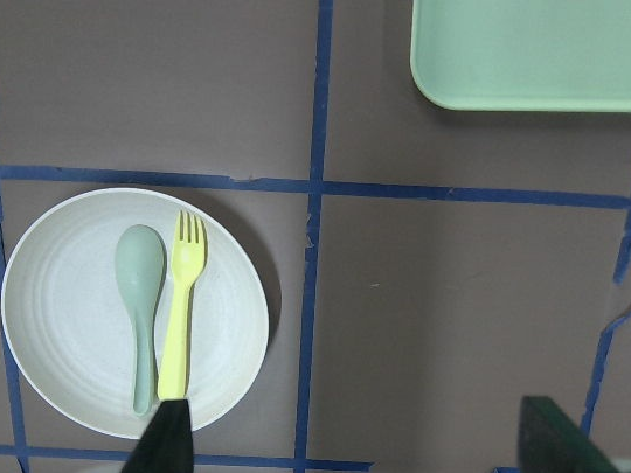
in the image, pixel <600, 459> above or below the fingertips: below
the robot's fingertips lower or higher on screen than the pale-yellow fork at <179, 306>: lower
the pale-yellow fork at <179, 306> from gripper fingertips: 0.285 meters
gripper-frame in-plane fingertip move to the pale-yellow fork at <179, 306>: 0.121 meters to the left, 0.036 meters down
